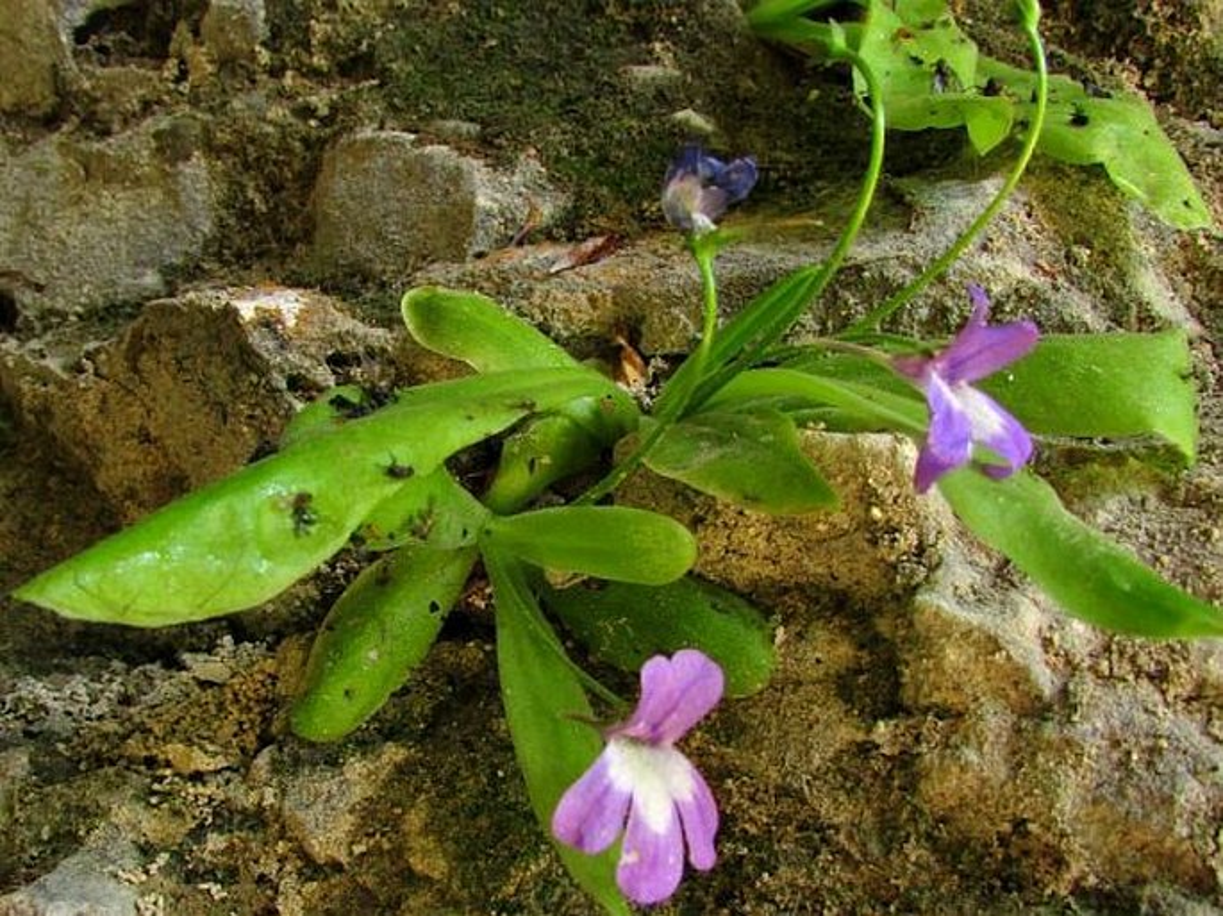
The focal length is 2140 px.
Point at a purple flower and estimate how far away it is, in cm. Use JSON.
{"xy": [650, 784], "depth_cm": 19.8}
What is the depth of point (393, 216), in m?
0.281
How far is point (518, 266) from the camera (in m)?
0.270
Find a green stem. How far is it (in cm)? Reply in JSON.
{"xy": [815, 275], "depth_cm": 22.7}
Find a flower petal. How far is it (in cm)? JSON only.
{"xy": [943, 436], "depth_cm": 19.7}
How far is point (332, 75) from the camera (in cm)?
30.0
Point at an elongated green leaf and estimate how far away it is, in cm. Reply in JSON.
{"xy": [284, 507], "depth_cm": 20.4}
